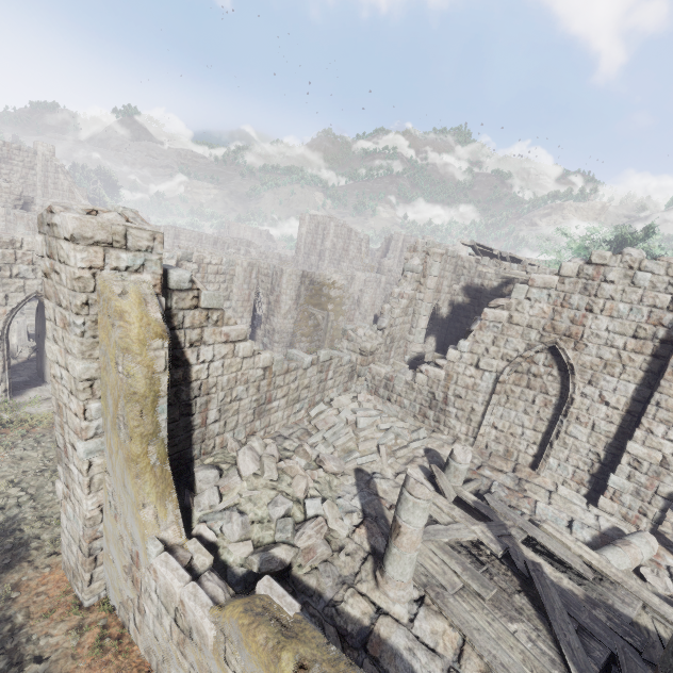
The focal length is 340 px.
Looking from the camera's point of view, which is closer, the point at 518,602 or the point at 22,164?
the point at 518,602

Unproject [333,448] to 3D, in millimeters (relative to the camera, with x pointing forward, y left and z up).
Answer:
(10177, 82, -3361)

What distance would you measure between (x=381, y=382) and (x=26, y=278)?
1327 centimetres

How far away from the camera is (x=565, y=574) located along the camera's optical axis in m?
6.87

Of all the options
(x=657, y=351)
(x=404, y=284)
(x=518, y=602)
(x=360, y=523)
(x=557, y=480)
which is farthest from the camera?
(x=404, y=284)

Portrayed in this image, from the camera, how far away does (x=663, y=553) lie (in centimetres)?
841

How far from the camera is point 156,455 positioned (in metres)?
5.89

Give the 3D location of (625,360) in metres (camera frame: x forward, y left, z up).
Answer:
(9.40, -8.02, -0.67)

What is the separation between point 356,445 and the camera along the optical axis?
10251 millimetres

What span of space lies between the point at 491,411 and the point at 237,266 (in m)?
14.4

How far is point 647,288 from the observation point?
29.5 ft

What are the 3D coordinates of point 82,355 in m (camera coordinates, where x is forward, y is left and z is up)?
(5.42, 4.02, -0.30)

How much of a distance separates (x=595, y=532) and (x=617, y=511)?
139 cm

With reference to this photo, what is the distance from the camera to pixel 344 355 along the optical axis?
13027 mm

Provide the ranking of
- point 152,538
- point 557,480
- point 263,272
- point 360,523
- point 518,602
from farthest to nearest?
point 263,272 > point 557,480 > point 360,523 > point 518,602 > point 152,538

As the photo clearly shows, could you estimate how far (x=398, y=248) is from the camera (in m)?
49.2

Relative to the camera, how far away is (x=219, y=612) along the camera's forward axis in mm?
4365

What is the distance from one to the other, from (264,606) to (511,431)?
9.73 m

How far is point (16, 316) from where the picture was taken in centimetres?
1990

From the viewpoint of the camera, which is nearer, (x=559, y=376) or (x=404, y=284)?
(x=559, y=376)

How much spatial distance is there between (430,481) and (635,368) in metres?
6.41

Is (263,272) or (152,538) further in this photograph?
(263,272)

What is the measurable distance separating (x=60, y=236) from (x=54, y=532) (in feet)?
23.7
